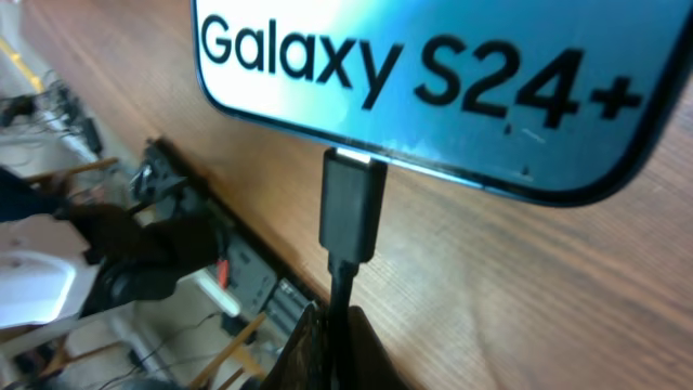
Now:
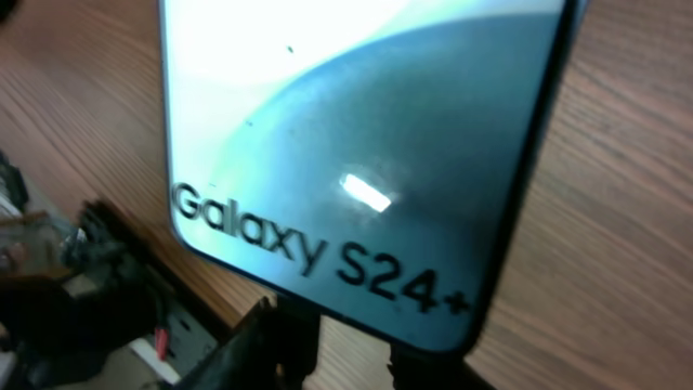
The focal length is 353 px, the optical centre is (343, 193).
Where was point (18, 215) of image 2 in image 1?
[96, 161]
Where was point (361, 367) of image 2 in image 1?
[417, 305]
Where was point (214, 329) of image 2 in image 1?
[273, 262]
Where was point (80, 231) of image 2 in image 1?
[147, 168]
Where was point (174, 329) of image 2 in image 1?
[235, 261]
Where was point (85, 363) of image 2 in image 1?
[158, 284]
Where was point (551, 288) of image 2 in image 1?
[646, 231]
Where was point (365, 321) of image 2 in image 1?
moved
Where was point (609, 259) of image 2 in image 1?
out of view
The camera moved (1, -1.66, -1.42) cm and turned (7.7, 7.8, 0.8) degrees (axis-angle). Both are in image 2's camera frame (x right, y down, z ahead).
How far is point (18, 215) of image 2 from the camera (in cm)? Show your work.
In image 1: (96, 161)
Lens distortion: small
Without the rotation = (96, 161) rotated by (-7.7, -7.8, -0.8) degrees = (17, 212)
Parallax in y = 212 - 215 = -3 px, too small to triangulate
Depth by eye: about 211.8 cm
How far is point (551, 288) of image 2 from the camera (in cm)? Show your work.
In image 1: (646, 231)
Lens distortion: small
Without the rotation = (646, 231) rotated by (-7.7, -7.8, -0.8) degrees = (577, 270)
Parallax in x = 577 - 551 = 26 px
Pixels from centre = 577 - 343 = 234 px
Depth = (focal length * move right - pixels from centre * move ahead) / parallax = (353 * 1 - 234 * (-1.42)) / 26 = (353 - (-332.28)) / 26 = 685.28 / 26 = 26.4 cm
